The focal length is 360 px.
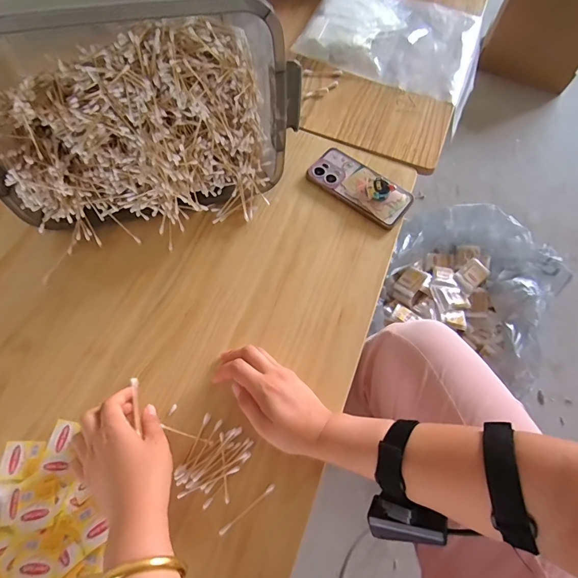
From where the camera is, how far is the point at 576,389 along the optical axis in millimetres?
1011

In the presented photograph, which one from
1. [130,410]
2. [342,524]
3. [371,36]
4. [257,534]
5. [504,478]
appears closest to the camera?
[504,478]

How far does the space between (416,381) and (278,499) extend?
0.205 metres

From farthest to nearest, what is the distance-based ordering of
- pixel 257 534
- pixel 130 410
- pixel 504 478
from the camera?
pixel 130 410 → pixel 257 534 → pixel 504 478

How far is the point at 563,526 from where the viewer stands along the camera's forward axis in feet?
0.778

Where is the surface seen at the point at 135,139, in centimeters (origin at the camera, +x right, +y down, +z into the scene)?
(-19.5, -19.0, 46.2)

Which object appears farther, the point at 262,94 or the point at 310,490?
the point at 262,94

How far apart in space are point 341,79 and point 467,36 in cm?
31.0

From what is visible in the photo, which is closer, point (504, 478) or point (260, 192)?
point (504, 478)

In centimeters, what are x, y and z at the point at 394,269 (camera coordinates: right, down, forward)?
(26.7, -4.8, 92.0)

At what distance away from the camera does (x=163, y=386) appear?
442 millimetres

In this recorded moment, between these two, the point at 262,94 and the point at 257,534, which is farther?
the point at 262,94

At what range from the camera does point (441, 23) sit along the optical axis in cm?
76.8

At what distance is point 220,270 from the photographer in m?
0.510

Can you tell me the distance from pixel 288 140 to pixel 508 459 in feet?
1.777

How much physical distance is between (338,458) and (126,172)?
0.445 metres

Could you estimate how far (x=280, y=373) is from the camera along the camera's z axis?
0.406 m

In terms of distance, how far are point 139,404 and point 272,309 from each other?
200 millimetres

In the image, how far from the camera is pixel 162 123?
45.3cm

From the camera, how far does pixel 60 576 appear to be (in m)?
0.360

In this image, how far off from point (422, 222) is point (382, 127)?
40.2 cm

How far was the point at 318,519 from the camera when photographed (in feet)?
2.737

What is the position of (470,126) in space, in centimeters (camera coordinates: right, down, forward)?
(73.5, -65.7, 147.0)
